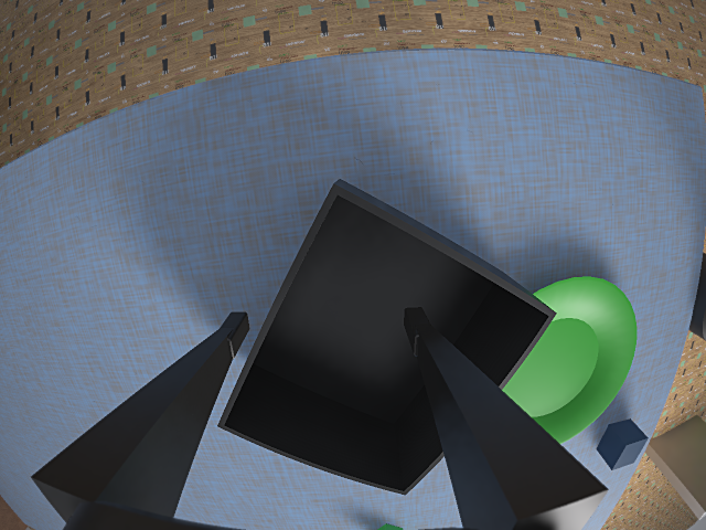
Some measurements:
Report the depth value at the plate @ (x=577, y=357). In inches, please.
9.5 inches

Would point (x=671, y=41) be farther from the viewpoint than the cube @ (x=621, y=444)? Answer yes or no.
yes

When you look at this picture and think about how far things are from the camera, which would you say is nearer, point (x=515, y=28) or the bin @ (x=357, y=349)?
the bin @ (x=357, y=349)

